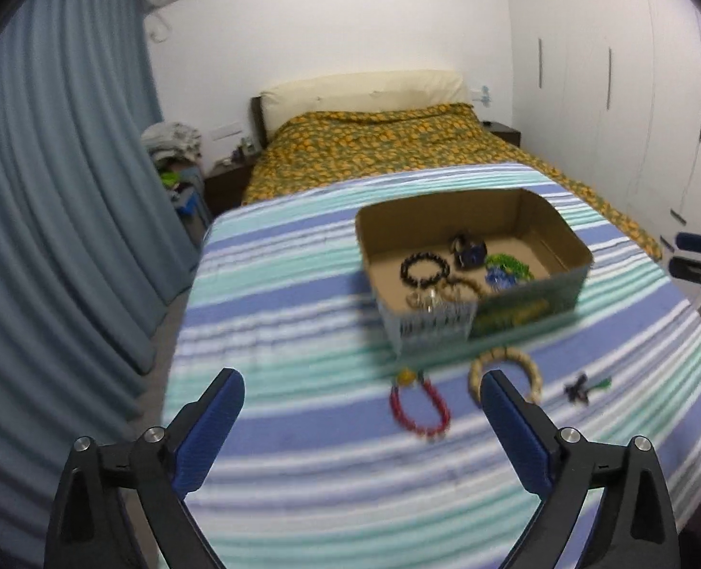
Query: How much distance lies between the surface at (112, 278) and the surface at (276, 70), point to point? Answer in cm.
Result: 186.5 cm.
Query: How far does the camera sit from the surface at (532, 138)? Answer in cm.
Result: 213.7 cm.
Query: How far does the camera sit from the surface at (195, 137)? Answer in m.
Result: 1.939 m.
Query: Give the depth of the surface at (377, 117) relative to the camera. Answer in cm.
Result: 195.8 cm.
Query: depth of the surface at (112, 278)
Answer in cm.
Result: 113.3 cm.
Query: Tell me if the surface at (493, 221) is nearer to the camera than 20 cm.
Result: No.
